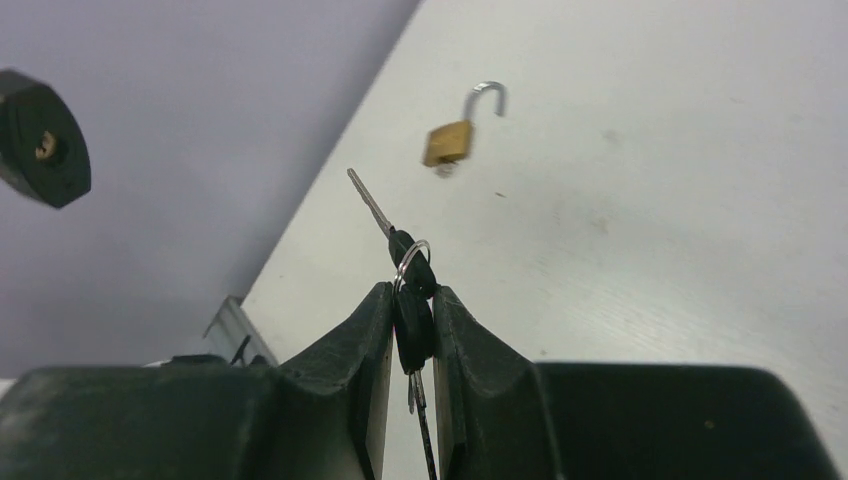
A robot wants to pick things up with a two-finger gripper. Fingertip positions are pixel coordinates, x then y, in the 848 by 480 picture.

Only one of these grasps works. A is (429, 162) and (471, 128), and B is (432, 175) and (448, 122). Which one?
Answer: B

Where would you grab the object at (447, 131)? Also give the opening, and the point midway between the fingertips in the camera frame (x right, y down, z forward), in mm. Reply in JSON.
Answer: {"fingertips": [[464, 162], [473, 119]], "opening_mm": 66, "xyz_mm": [62, -126, 556]}

